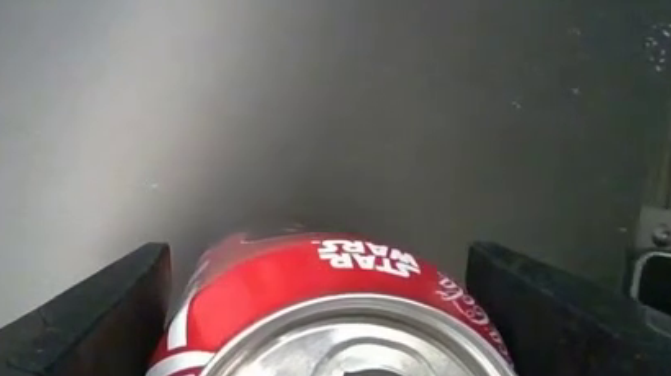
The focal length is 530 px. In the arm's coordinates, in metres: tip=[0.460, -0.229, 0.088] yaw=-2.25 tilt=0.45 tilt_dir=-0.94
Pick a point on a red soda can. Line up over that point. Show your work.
Red soda can: pixel (334, 353)
Where the gripper would land: (320, 270)
Gap right in the picture ~ -0.006 m (measured parallel to the ground, though from here the point appears right of the landing spot)
Gap up in the picture ~ -0.009 m
Picture right, in the arm's axes = (cos(yaw), sin(yaw)) = (cos(-2.25), sin(-2.25)) = (-0.628, -0.778)
Picture up, in the arm's axes = (-sin(yaw), cos(yaw)) = (0.778, -0.628)
Move = gap right * picture right + gap up * picture up = -0.006 * (-0.628, -0.778) + (-0.009) * (0.778, -0.628) = (-0.003, 0.010) m
Target = tip + move = (0.460, -0.229) + (-0.003, 0.010) = (0.457, -0.219) m
Distance to move = sqrt((-0.003)**2 + 0.010**2) = 0.010 m
Lined up before the move (within 0.02 m)? 0.010 < 0.02, so yes
